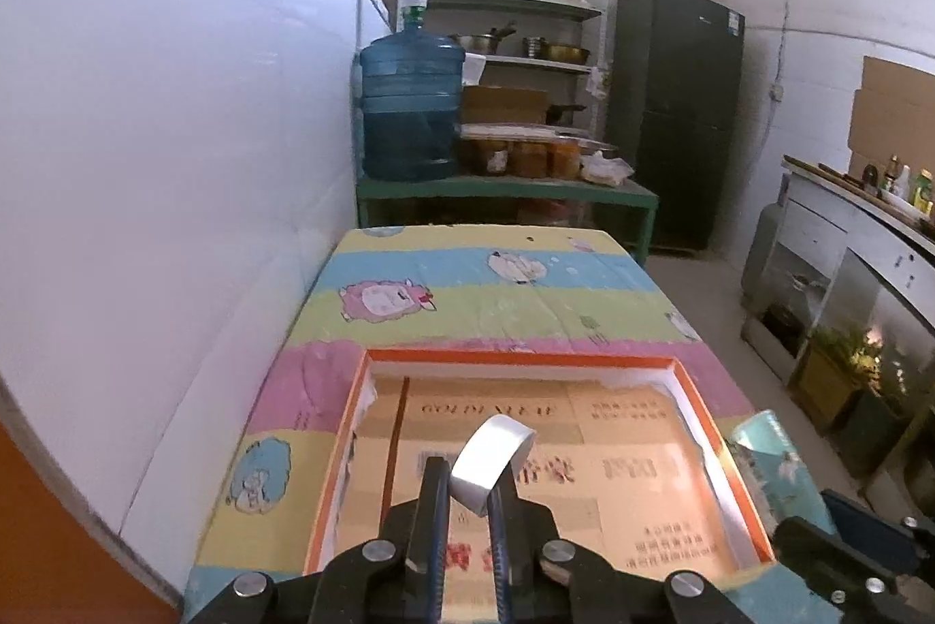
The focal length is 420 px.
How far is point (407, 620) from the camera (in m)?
0.066
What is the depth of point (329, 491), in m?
0.256
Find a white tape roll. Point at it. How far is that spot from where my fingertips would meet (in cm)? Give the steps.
Where the fingertips would meet: pixel (468, 467), depth ≈ 13.1 cm
White tape roll: pixel (499, 443), depth ≈ 11.2 cm
Ahead = object depth - fingertip depth = 11.2 - 13.1 = -1.9 cm
Right of the fingertips ≈ 0.9 cm
Down from the fingertips ≈ -1.2 cm
Straight-line distance = sqrt(ahead^2 + right^2 + down^2) = sqrt((-1.9)^2 + 0.9^2 + (-1.2)^2) = 2.4 cm
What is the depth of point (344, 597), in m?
0.064
